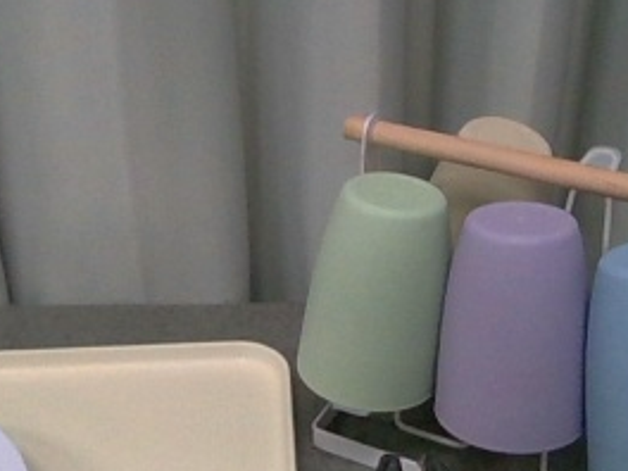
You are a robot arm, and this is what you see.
Prompt: Could you tell me the width of the green cup located at (367, 348)?
Response: Approximately 6.5 centimetres.

Prompt: Tell me how long the green cup located at (367, 348) is, end to end.
Response: Approximately 12.2 centimetres.

Prompt: In this image, is the purple cup located at (515, 296) narrower than 3 centimetres? Yes or no?
Response: No.

